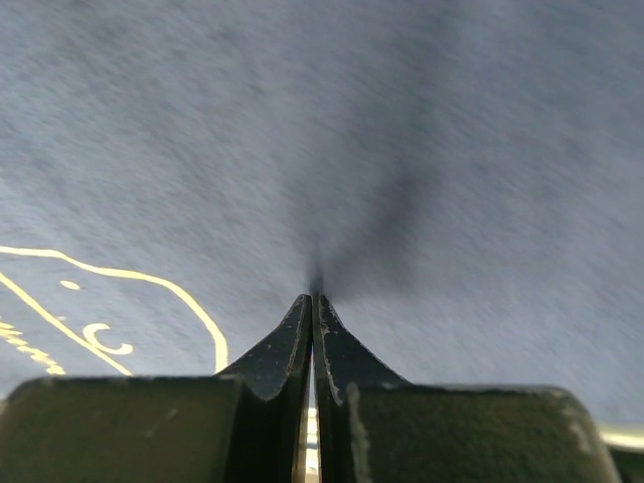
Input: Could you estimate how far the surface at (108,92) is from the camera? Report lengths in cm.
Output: 10.6
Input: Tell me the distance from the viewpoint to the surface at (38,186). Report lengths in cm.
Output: 13.9
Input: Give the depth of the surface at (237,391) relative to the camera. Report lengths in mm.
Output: 34
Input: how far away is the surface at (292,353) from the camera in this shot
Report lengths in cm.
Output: 8.9
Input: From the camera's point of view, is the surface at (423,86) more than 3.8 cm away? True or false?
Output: True.
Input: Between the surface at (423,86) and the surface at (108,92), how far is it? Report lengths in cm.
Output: 8.3
